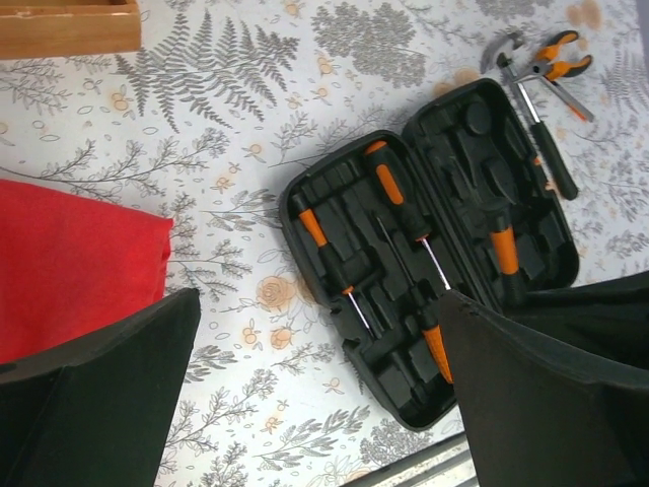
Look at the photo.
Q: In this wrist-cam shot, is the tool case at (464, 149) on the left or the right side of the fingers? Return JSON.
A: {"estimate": "right"}
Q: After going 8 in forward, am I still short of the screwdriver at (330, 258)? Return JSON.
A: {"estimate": false}
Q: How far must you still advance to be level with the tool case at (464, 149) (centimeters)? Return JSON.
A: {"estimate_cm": 25.6}
